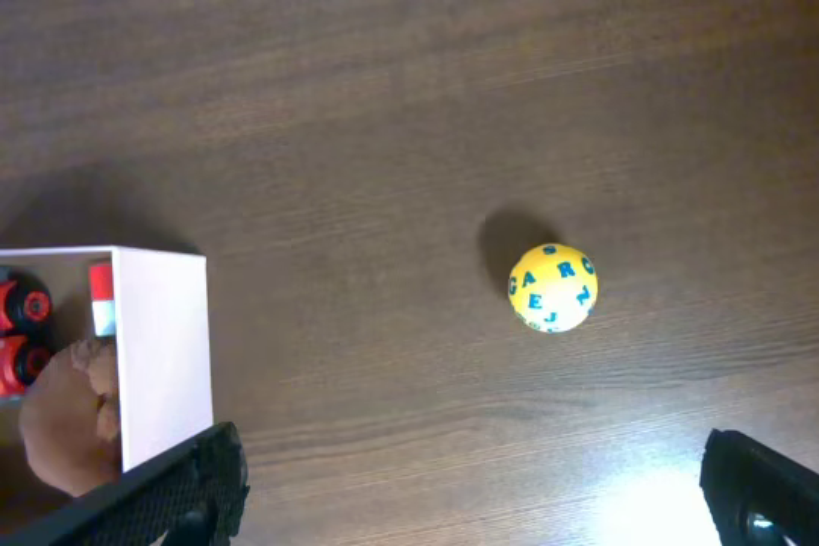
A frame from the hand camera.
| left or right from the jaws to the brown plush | Left |
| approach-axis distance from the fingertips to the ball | 24 centimetres |
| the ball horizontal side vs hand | Right |
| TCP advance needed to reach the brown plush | 18 centimetres |
